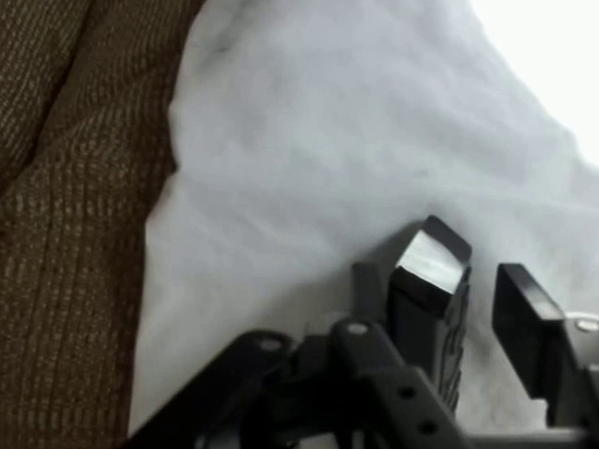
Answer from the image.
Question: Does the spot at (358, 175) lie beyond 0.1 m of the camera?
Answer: yes

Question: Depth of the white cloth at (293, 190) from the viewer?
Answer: 0.177 m

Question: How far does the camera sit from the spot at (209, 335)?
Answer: 0.178 m

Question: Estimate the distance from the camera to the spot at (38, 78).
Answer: 0.275 m

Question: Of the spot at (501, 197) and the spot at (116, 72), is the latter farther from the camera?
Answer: yes

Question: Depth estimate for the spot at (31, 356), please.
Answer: 0.183 m

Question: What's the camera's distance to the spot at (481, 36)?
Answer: 0.209 m

